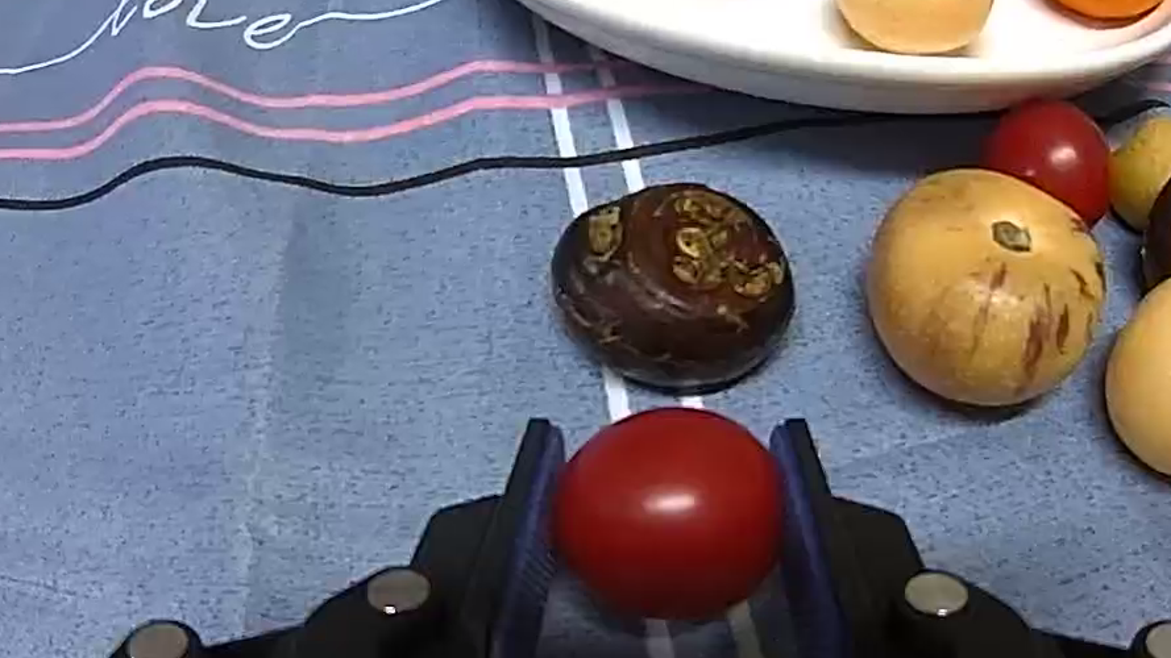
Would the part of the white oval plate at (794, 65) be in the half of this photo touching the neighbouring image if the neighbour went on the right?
Yes

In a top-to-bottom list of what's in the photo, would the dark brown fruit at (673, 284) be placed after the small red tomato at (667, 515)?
No

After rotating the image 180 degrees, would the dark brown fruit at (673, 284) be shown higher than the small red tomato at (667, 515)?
No

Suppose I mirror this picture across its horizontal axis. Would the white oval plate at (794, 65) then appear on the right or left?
Right

